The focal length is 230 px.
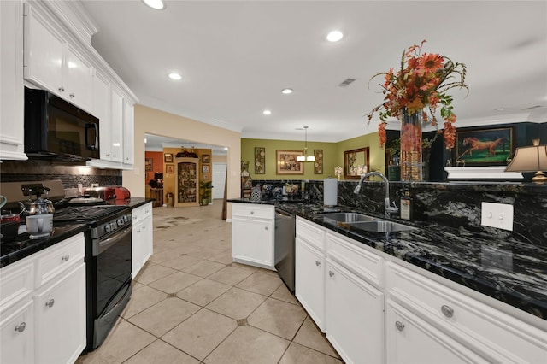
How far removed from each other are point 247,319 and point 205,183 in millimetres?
8136

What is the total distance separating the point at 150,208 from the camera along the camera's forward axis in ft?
10.5

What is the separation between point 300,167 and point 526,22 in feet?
20.5

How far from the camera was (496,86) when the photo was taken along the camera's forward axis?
12.2ft

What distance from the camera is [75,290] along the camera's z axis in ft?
4.52

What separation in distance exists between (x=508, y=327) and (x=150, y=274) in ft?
10.3

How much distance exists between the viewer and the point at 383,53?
267 centimetres

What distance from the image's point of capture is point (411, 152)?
158cm

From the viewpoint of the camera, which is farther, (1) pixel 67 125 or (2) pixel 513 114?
(2) pixel 513 114

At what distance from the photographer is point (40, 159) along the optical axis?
78.5 inches

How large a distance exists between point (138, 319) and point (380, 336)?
6.19 ft

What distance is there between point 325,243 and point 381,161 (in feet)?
18.6

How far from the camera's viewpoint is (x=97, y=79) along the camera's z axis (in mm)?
2311

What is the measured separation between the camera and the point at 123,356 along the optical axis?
1529 millimetres

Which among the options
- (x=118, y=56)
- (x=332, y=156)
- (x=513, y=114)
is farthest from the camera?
(x=332, y=156)

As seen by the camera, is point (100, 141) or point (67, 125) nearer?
point (67, 125)

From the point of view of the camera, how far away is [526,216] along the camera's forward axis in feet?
3.42

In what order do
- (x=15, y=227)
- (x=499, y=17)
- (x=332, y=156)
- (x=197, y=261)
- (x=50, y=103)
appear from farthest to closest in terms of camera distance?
(x=332, y=156) → (x=197, y=261) → (x=499, y=17) → (x=50, y=103) → (x=15, y=227)

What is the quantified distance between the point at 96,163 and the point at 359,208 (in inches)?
108

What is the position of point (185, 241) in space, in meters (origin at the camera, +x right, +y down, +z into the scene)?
(-1.65, 1.11, 4.30)

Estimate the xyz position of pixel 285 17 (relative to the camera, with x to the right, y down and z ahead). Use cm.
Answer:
(10, -146, 204)

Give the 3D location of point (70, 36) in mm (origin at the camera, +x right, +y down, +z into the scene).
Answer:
(-1598, -1147, 1818)
